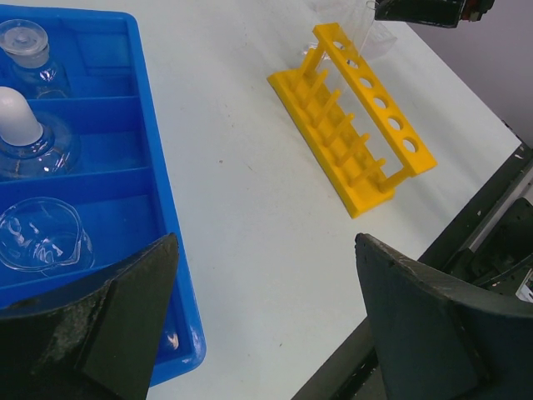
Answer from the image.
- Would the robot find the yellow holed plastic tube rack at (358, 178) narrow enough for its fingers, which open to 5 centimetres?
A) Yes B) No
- B
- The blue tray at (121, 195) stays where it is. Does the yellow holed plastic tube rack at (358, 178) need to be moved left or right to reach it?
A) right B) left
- B
